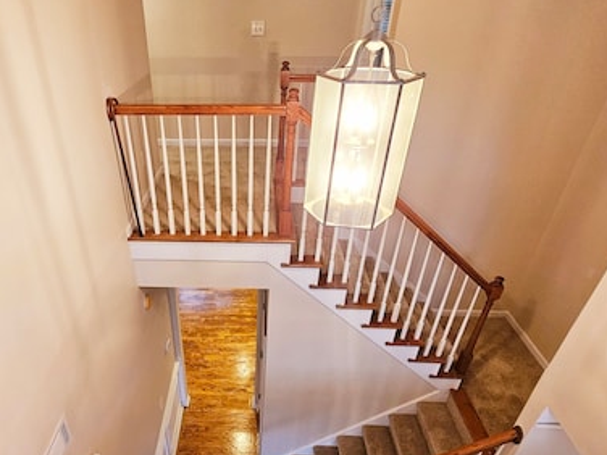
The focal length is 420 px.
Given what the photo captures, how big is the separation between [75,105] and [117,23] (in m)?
0.79

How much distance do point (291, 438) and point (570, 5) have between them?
332 centimetres

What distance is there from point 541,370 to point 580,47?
2051mm

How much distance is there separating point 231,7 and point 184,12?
0.41 m

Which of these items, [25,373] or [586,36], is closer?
[25,373]

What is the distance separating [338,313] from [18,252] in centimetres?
197

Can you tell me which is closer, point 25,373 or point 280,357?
point 25,373

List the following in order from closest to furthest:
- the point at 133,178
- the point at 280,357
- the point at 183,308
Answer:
the point at 133,178, the point at 280,357, the point at 183,308

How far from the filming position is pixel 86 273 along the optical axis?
1.72 metres

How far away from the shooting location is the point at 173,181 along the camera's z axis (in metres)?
3.34

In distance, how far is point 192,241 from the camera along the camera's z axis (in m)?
2.43

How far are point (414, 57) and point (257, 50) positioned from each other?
152cm

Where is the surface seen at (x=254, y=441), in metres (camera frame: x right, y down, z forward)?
(-0.47, 2.00, 3.64)

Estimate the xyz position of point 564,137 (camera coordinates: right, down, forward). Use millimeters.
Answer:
(1583, -514, 3106)

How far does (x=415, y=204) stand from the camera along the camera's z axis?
3572 millimetres

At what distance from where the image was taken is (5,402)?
1.04 meters

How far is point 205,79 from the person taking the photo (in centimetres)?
411

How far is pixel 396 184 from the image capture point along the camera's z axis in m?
1.56

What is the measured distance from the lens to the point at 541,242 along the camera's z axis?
3347 millimetres

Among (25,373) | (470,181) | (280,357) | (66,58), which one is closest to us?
(25,373)

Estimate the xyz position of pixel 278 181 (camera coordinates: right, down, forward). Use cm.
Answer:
(-18, -26, 265)

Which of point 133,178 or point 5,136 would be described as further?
point 133,178

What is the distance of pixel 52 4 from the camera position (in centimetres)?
154
